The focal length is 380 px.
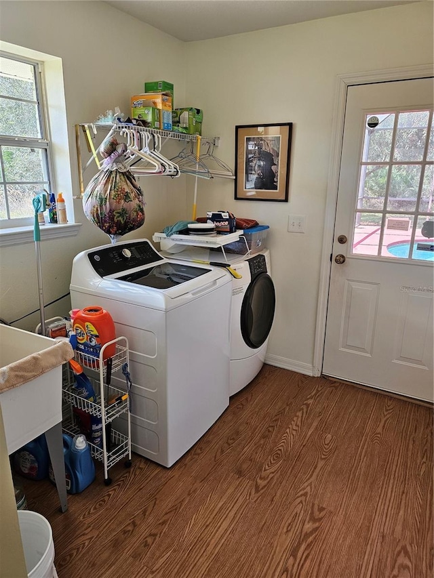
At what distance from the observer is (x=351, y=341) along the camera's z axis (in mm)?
2684

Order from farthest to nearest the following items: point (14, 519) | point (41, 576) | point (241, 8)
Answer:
point (241, 8), point (41, 576), point (14, 519)

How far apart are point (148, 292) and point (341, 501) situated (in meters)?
1.31

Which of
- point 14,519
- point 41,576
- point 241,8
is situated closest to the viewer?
point 14,519

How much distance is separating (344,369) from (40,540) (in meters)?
2.09

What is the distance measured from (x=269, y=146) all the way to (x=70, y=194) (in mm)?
1346

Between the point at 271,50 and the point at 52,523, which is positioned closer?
the point at 52,523

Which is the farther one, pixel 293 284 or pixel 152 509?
pixel 293 284

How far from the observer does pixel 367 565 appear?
4.87ft

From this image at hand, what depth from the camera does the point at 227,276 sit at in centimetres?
218

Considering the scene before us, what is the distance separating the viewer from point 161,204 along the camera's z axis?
9.23 feet

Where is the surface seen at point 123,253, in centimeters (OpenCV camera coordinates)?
(-53, -20, 218)

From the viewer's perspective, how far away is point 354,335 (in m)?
2.66

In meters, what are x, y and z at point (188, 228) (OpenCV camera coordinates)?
(-0.18, -0.37, 2.38)

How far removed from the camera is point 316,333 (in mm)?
2764

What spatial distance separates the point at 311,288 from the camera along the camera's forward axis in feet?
8.90

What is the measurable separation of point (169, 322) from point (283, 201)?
4.53ft

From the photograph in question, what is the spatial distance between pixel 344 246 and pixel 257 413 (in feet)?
4.02

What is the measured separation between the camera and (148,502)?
1.75 meters

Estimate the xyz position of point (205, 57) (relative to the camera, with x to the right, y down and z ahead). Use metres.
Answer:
(-0.08, -1.64, 2.73)

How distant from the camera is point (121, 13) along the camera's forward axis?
224 cm

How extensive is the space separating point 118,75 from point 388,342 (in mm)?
2391

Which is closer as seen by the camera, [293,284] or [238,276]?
[238,276]
